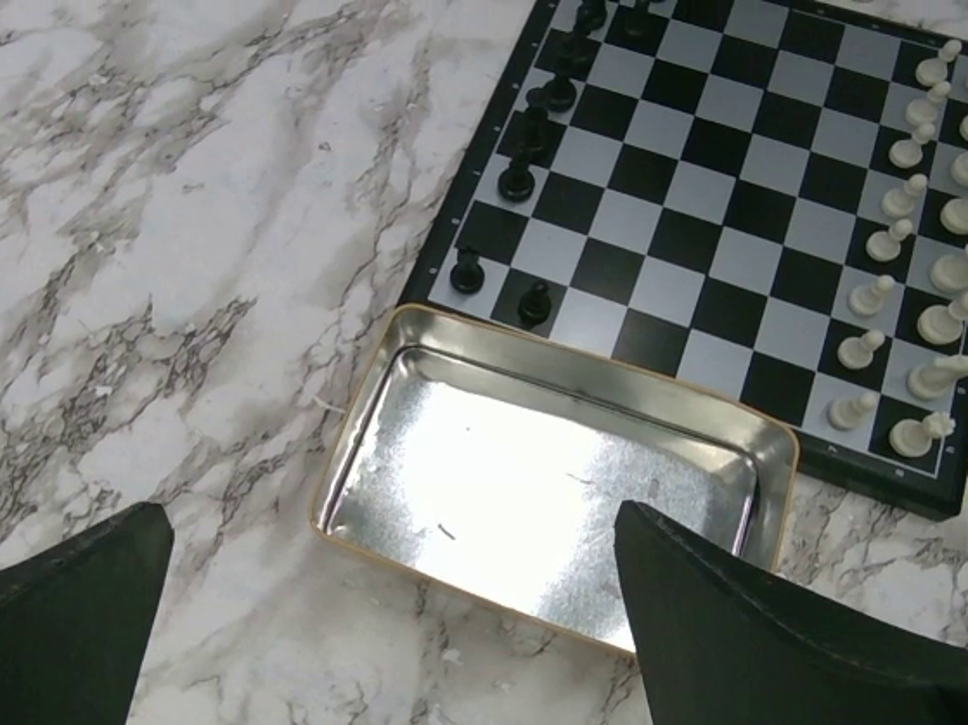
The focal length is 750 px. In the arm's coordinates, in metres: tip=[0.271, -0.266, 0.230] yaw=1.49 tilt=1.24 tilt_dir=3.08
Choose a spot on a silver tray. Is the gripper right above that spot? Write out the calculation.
Silver tray: at (508, 431)
Where the gripper would land: (424, 631)
Gap right in the image ≈ 0.041 m
Gap up in the image ≈ 0.096 m
Image right, in the arm's axes = (cos(yaw), sin(yaw)) = (cos(1.49), sin(1.49)) = (0.081, 0.997)
Image up, in the arm's axes = (-sin(yaw), cos(yaw)) = (-0.997, 0.081)
Move = gap right × image right + gap up × image up = 0.041 × (0.081, 0.997) + 0.096 × (-0.997, 0.081) = (-0.092, 0.049) m
New position = tip + move = (0.271, -0.266) + (-0.092, 0.049) = (0.179, -0.217) m
Distance to move = √((-0.092)² + 0.049²) = 0.104 m
Lined up (within 0.02 m)? 0.104 ≥ 0.02, so no
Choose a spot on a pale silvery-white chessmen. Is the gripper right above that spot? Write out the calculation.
Pale silvery-white chessmen: at (941, 320)
Where the gripper would land: (424, 631)
Gap right in the image ≈ 0.255 m
Gap up in the image ≈ 0.143 m
Image right, in the arm's axes = (cos(yaw), sin(yaw)) = (cos(1.49), sin(1.49)) = (0.081, 0.997)
Image up, in the arm's axes = (-sin(yaw), cos(yaw)) = (-0.997, 0.081)
Move = gap right × image right + gap up × image up = 0.255 × (0.081, 0.997) + 0.143 × (-0.997, 0.081) = (-0.122, 0.266) m
New position = tip + move = (0.271, -0.266) + (-0.122, 0.266) = (0.149, 0.000) m
Distance to move = √((-0.122)² + 0.266²) = 0.293 m
Lined up (within 0.02 m)? 0.293 ≥ 0.02, so no
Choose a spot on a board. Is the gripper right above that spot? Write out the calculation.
Board: at (696, 220)
Where the gripper would land: (424, 631)
Gap right in the image ≈ 0.144 m
Gap up in the image ≈ 0.206 m
Image right, in the arm's axes = (cos(yaw), sin(yaw)) = (cos(1.49), sin(1.49)) = (0.081, 0.997)
Image up, in the arm's axes = (-sin(yaw), cos(yaw)) = (-0.997, 0.081)
Move = gap right × image right + gap up × image up = 0.144 × (0.081, 0.997) + 0.206 × (-0.997, 0.081) = (-0.194, 0.160) m
New position = tip + move = (0.271, -0.266) + (-0.194, 0.160) = (0.077, -0.106) m
Distance to move = √((-0.194)² + 0.160²) = 0.251 m
Lined up (within 0.02 m)? 0.251 ≥ 0.02, so no
